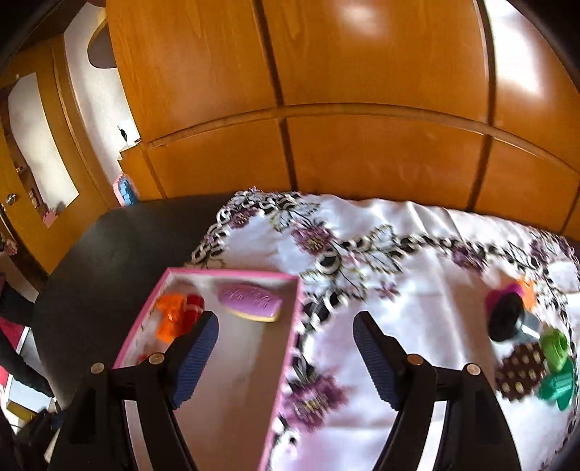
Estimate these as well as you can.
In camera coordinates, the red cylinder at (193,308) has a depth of 22.7 cm.
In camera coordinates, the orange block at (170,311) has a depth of 22.9 cm.
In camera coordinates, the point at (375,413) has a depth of 14.2 cm.
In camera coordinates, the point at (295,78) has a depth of 28.1 cm.
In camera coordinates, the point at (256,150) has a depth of 40.1 cm.
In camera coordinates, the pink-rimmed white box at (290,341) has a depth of 17.8 cm.
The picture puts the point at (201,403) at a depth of 16.9 cm.
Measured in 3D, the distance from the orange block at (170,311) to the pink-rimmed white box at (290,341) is 14.8 cm.
